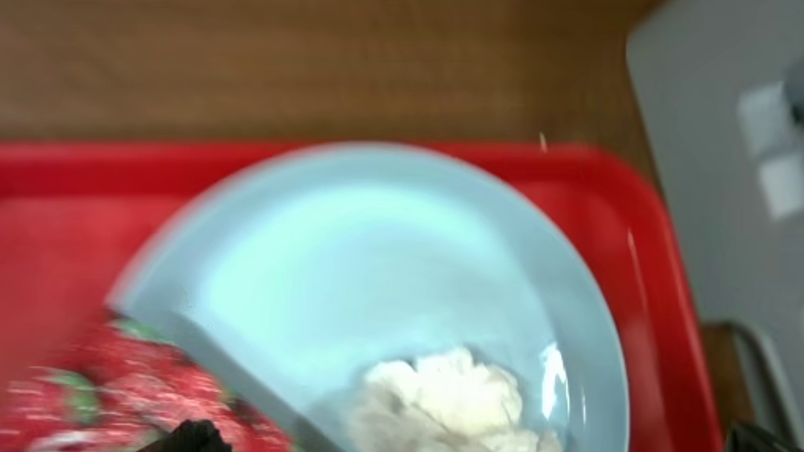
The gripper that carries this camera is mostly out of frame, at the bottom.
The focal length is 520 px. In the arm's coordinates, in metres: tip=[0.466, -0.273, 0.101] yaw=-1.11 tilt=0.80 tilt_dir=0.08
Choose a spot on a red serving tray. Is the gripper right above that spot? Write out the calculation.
Red serving tray: at (72, 202)
Where the gripper would land: (374, 428)
Offset right in the image ≈ -0.105 m
Offset up in the image ≈ 0.072 m
Image right, in the arm's axes = (cos(yaw), sin(yaw)) = (cos(-1.11), sin(-1.11)) = (0.445, -0.896)
Image up, in the arm's axes = (-sin(yaw), cos(yaw)) = (0.896, 0.445)
Move = offset right × image right + offset up × image up = -0.105 × (0.445, -0.896) + 0.072 × (0.896, 0.445) = (0.018, 0.126) m
Goal = tip + move = (0.466, -0.273) + (0.018, 0.126) = (0.484, -0.147) m
Length of the move = √(0.018² + 0.126²) = 0.127 m
Lined up (within 0.02 m)? 0.127 ≥ 0.02, so no
